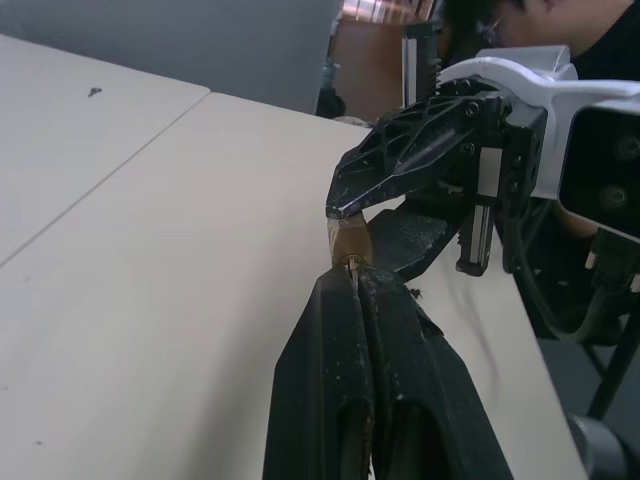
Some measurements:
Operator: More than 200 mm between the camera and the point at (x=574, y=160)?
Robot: no
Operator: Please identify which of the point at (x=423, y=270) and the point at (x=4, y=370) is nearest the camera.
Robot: the point at (x=423, y=270)
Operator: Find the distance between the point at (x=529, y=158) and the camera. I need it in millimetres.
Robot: 142 mm
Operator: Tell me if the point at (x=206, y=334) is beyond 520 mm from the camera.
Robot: no
